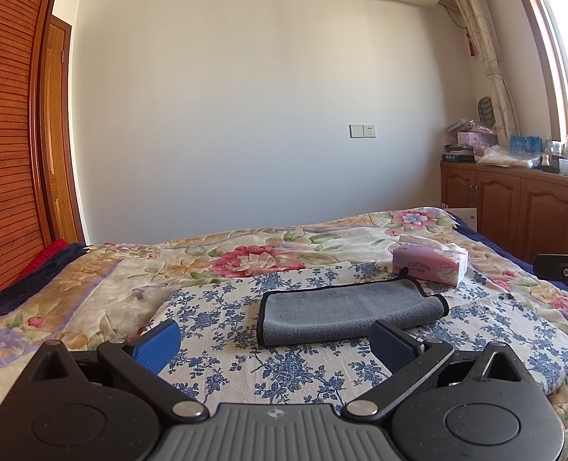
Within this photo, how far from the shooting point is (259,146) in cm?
175.5

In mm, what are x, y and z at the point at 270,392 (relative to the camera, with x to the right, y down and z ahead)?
(-15, 186, 302)

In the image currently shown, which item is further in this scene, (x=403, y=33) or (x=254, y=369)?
(x=403, y=33)

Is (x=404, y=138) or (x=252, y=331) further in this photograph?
(x=404, y=138)

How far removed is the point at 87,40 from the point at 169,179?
1.31 meters

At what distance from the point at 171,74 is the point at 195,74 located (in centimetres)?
16.6

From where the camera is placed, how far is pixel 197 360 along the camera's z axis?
0.37 meters

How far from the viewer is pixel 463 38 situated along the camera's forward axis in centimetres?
162.1

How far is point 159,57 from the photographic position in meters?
1.55

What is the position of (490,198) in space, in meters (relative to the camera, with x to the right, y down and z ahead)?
(1.170, -0.206, 1.365)

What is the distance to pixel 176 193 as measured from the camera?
69.81 inches

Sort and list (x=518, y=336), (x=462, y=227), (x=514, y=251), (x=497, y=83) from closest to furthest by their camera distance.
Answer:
(x=518, y=336)
(x=462, y=227)
(x=514, y=251)
(x=497, y=83)

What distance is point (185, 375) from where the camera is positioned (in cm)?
33.7

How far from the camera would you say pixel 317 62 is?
1653 mm

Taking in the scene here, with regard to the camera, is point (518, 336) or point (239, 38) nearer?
point (518, 336)

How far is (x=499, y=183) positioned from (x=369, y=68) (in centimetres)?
108.5

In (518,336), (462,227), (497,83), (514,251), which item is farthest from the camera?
(497,83)

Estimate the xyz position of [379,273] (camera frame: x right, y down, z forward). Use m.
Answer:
(0.216, 0.094, 0.637)

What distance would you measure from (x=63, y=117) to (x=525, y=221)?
2790 mm

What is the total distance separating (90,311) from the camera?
1.761 feet

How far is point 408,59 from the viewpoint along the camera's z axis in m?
1.67

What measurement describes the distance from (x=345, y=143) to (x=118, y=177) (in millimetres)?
1490

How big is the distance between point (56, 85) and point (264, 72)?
55.65 inches
